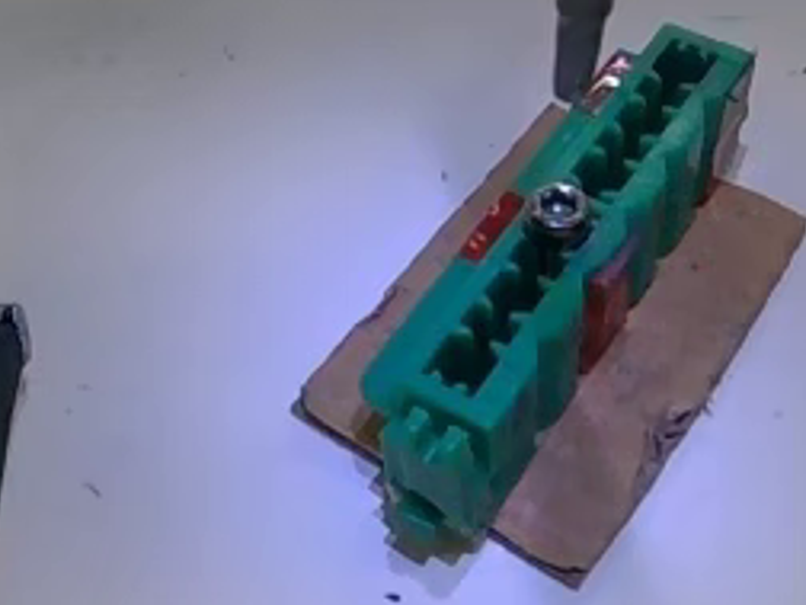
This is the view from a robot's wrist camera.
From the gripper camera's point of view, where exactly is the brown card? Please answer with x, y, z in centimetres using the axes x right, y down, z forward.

(2.0, 1.6, 10.1)

